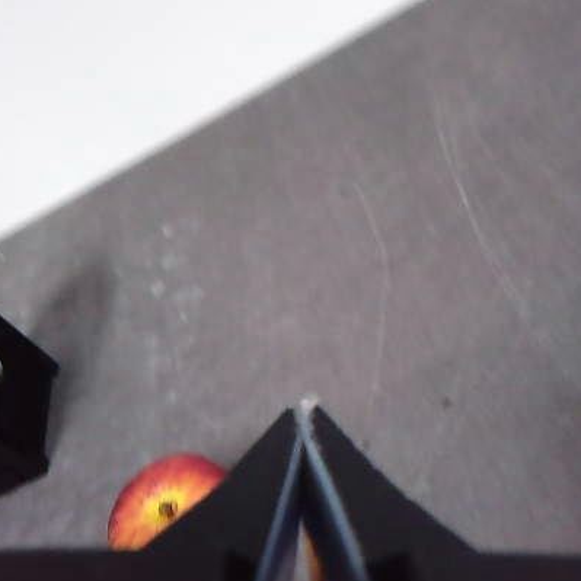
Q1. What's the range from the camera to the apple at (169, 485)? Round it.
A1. The apple at (169, 485) sits 35 centimetres from the camera.

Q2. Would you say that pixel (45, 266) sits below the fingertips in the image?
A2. No.

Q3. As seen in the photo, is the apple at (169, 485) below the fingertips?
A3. Yes.

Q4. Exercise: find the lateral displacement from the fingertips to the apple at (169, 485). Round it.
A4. Compared with the fingertips, the apple at (169, 485) sits off to the side by 7 centimetres left.

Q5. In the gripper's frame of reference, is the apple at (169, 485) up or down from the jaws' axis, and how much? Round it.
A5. The up/down offset of the apple at (169, 485) from the tool axis, in the tool frame, is 15 centimetres down.

